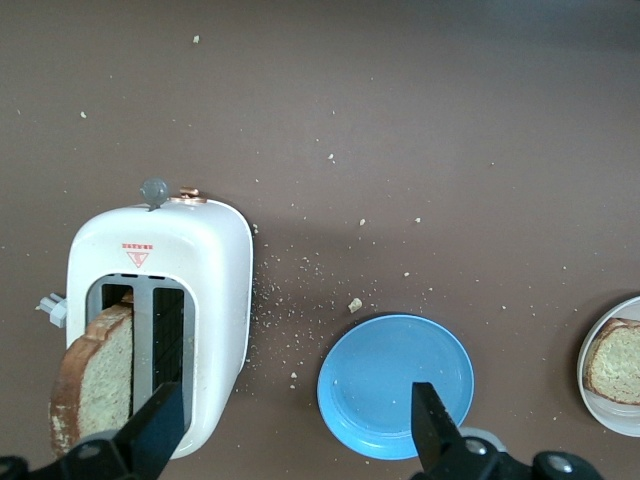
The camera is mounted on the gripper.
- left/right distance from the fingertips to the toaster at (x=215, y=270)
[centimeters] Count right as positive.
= -7.9
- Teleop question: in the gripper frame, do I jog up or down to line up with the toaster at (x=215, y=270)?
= up
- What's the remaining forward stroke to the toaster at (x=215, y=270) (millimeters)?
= 159
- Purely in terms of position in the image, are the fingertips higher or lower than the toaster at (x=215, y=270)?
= lower
